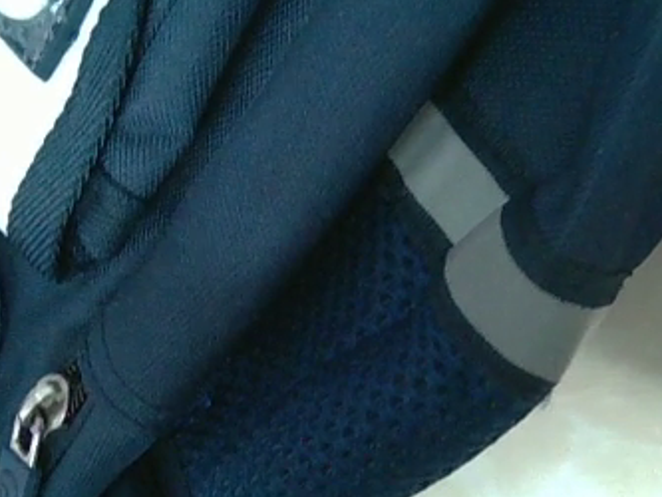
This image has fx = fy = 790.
The range from the camera to the spot at (x=432, y=263) is 11.2 centimeters.
Of the spot at (x=523, y=6) and the spot at (x=110, y=225), the one sitting further away is the spot at (x=110, y=225).
Between the spot at (x=76, y=295) and the spot at (x=249, y=213), the one closer to the camera is the spot at (x=249, y=213).
Looking through the camera, the spot at (x=74, y=56) is about 12.9 centimeters away.
The estimated distance from the spot at (x=60, y=482) to the spot at (x=76, y=295) is 3.3 centimeters.
Looking through the camera, the spot at (x=60, y=482) is about 13.5 centimeters away.
The spot at (x=110, y=225) and the spot at (x=523, y=6) are 7.2 centimeters apart.
